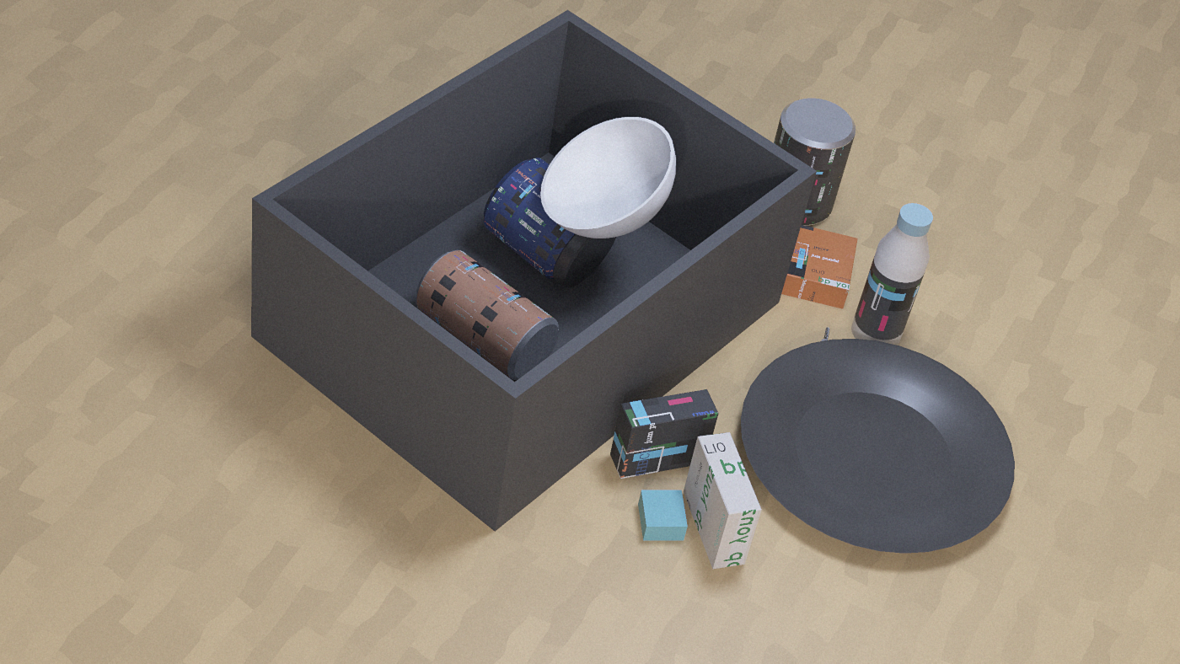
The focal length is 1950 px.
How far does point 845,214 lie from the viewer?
196.9cm

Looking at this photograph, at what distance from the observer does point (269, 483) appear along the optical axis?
5.385 ft

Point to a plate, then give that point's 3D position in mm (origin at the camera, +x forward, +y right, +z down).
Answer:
[877, 446], at (1754, 259, 103)

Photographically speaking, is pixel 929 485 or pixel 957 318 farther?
pixel 957 318

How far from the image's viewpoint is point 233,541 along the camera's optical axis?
5.236ft

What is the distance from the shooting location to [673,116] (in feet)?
5.967

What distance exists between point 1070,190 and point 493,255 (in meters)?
0.627

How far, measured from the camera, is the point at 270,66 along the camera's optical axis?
79.16 inches

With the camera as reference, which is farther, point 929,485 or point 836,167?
point 836,167

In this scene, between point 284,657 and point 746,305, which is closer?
point 284,657

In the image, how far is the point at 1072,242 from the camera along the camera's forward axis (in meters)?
1.985

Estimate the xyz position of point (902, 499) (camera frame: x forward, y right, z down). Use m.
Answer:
(1.715, 0.274, 0.147)

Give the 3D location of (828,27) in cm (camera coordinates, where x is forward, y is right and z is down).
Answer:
(218.0, 26.6, -34.0)

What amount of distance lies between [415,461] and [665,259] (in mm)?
359

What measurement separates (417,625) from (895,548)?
0.411 m

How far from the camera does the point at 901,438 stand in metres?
1.764

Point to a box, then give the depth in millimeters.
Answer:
(821,267), 1870 millimeters

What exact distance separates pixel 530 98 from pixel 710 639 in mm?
577

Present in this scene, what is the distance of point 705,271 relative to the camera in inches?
65.97
